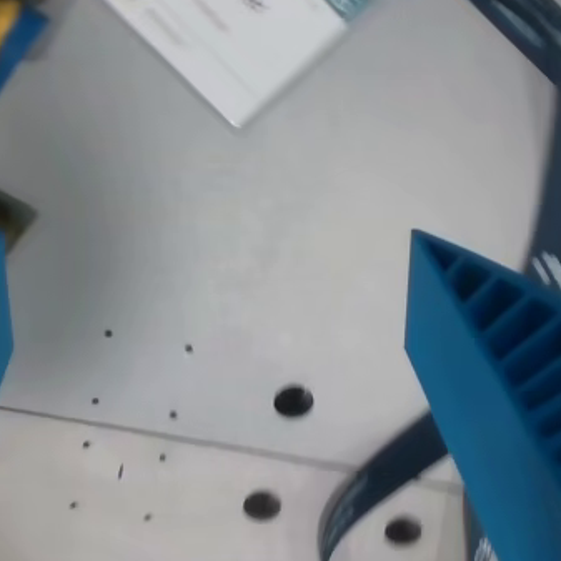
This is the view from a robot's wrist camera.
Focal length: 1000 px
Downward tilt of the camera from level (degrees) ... 62 degrees
